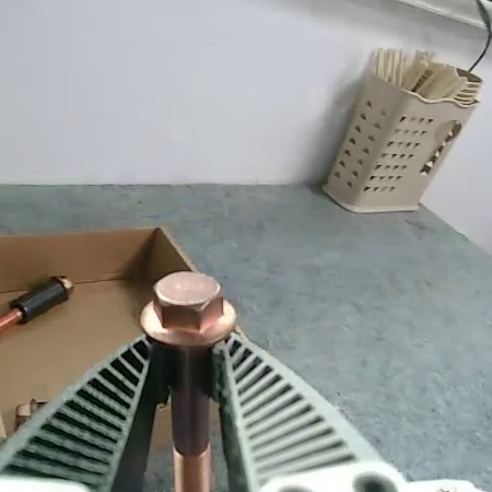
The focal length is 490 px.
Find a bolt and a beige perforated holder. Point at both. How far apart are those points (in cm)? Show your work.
Bolt: pixel (189, 317), depth: about 10.6 cm
Beige perforated holder: pixel (408, 131), depth: about 61.0 cm
Gap in the image plane: about 30.6 cm
Depth gap = 61.0 - 10.6 = 50.4 cm
Straight-line distance = sqrt(gap in the image plane^2 + depth gap^2) = sqrt(30.6^2 + 50.4^2) = 59.0 cm
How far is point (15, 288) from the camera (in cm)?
35.2
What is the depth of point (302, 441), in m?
0.08
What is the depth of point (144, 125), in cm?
50.4
